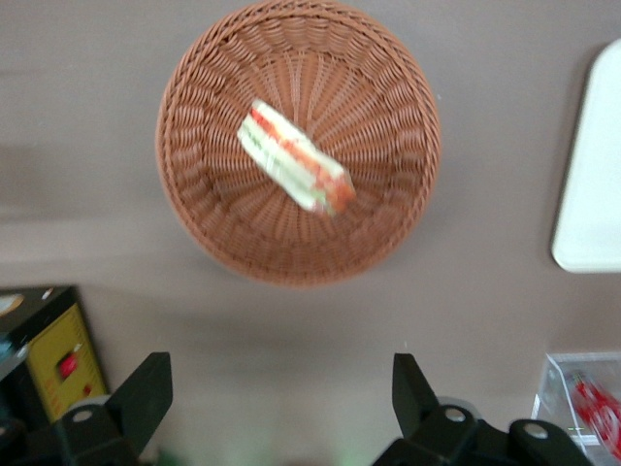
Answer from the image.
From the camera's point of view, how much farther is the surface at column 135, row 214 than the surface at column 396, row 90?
8.2 cm
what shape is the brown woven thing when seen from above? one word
round
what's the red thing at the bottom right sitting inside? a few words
a clear plastic container
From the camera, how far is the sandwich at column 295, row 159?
34.2 cm
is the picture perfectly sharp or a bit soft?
it's a bit soft and blurry, without much crisp detail.
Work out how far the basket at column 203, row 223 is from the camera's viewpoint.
42.5 cm
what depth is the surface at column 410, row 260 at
48.4 cm
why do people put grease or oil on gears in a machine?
it cuts down friction and wear so the gears run smoothly.
